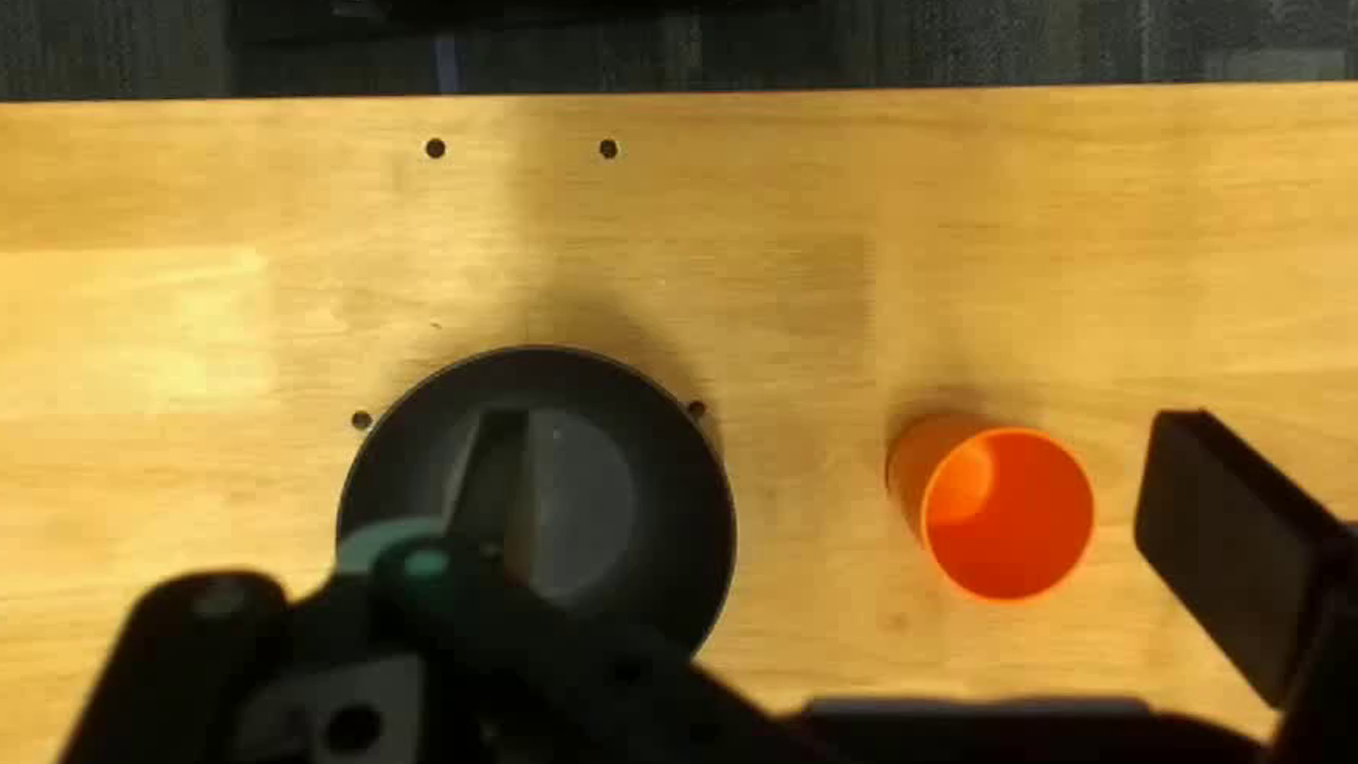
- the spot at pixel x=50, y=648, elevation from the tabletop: 0 cm
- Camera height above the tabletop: 55 cm
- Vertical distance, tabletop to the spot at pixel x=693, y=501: 3 cm
